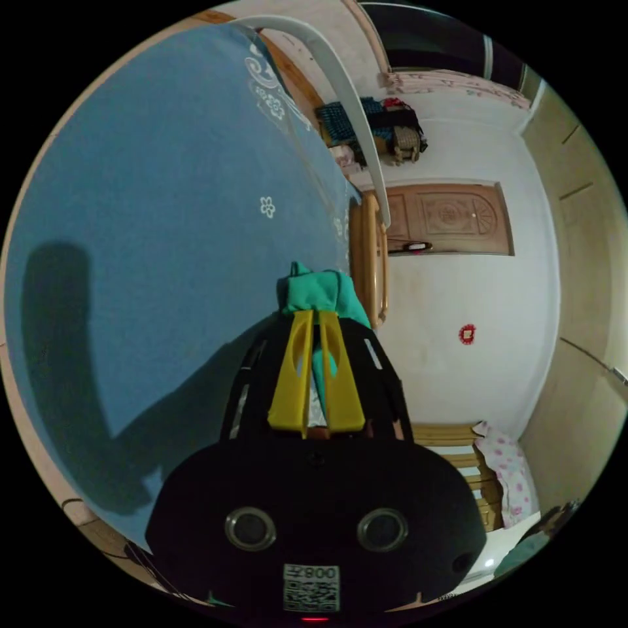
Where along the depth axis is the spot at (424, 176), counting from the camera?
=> 2.06 metres
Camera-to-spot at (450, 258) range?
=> 2.11 metres
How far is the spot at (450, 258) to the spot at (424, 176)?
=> 1.39 metres
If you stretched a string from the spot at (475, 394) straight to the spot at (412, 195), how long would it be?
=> 3.34 metres
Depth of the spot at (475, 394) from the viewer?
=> 2.20 metres
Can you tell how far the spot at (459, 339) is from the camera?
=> 2.24 metres
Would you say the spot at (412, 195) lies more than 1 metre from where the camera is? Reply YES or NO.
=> YES
